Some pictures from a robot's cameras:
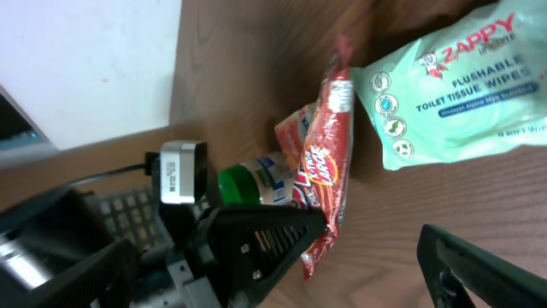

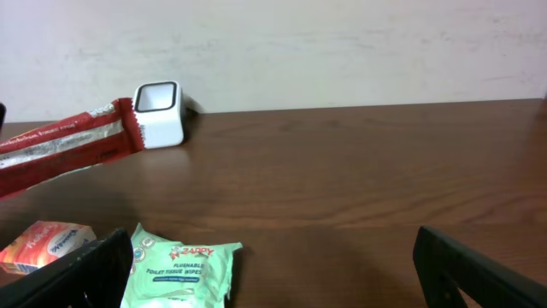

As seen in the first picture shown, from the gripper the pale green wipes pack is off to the right.
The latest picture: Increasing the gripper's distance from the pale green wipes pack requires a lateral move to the right.
